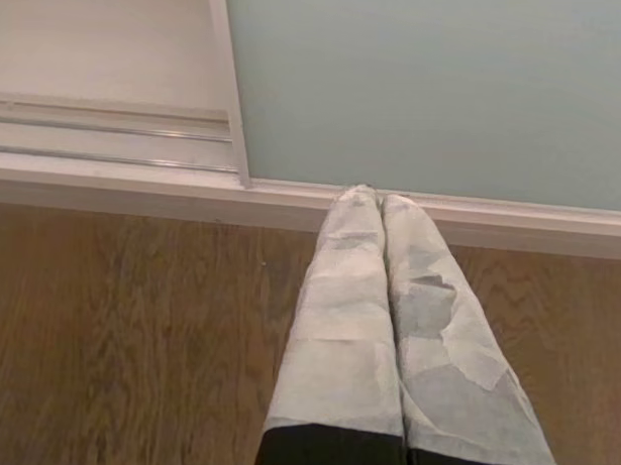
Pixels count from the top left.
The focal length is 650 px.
Pixel (537, 139) and the door @ (576, 33): which is further from the camera? Pixel (537, 139).
distance camera pixel (551, 50)
No need to be exact. 52 centimetres.
How much distance separates the camera from pixel (602, 296)? No need to be exact. 79 centimetres.
Distance from camera to pixel (571, 111): does it exceed 25 centimetres? Yes.
What's the range from the camera to pixel (252, 350)? No need to be exact. 75 centimetres.
From where this photo was taken, how far away is pixel (99, 80)? No need to be exact. 81 centimetres.
dist pixel (99, 80) to pixel (202, 409)? No need to be exact. 42 centimetres.
Along the viewing direction, how far away is pixel (202, 409)? No need to be exact. 72 centimetres.
